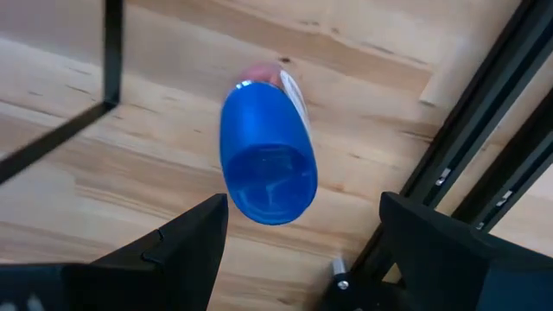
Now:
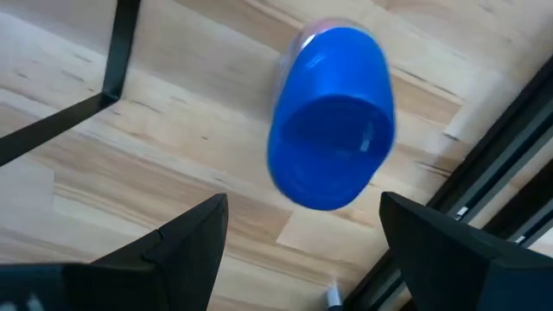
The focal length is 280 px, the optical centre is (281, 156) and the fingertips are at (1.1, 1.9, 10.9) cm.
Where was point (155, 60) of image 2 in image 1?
[144, 65]
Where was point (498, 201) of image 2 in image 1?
[484, 160]
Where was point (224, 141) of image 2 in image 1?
[215, 131]
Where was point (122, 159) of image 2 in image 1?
[129, 158]
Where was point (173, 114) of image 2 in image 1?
[168, 113]
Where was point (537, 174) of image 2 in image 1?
[519, 130]
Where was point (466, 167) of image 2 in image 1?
[445, 131]
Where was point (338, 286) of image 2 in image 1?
[342, 256]
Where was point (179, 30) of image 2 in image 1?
[162, 36]
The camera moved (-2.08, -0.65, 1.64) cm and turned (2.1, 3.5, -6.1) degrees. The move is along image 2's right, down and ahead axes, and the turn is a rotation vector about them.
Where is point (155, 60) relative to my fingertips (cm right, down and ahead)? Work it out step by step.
Same point in image 1: (144, 65)
Lens distortion: small
Without the rotation = (144, 65) rotated by (-2.1, -3.5, 6.1) degrees = (134, 58)
Parallax in x = 134 - 155 = -21 px
Pixels from centre = 134 - 281 = -147 px
Depth = (focal length · move right - pixels from centre · move ahead) / parallax = (280 · (-2.08) - (-147) · 1.64) / (-21) = (-582.4 - (-241.08)) / (-21) = -341.32 / (-21) = 16.3 cm
Right of the camera = (x - centre x) · depth / focal length = (155 - 281) · 16.3 / 280 = -7.3 cm
Down from the camera = (y - centre y) · depth / focal length = (60 - 156) · 16.3 / 280 = -5.6 cm
From the fingertips = (right, down, depth) - fingertips = (-7.3, -5.6, 16.3) - (1.1, 1.9, 10.9) = (-8.4, -7.5, 5.4) cm
Would the fingertips close on that exact spot? no
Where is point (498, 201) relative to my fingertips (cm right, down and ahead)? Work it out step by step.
Same point in image 1: (484, 160)
Lens distortion: small
Without the rotation = (484, 160) rotated by (-2.1, -3.5, 6.1) degrees = (457, 190)
Parallax in x = 457 - 498 = -41 px
Pixels from centre = 457 - 281 = 176 px
Depth = (focal length · move right - pixels from centre · move ahead) / parallax = (280 · (-2.08) - 176 · 1.64) / (-41) = (-582.4 - 288.64) / (-41) = -871.04 / (-41) = 21.2 cm
Right of the camera ≈ 16.6 cm
Down from the camera ≈ 3.5 cm
From the fingertips = (right, down, depth) - fingertips = (16.6, 3.5, 21.2) - (1.1, 1.9, 10.9) = (15.5, 1.6, 10.3) cm
Would the fingertips close on that exact spot? no
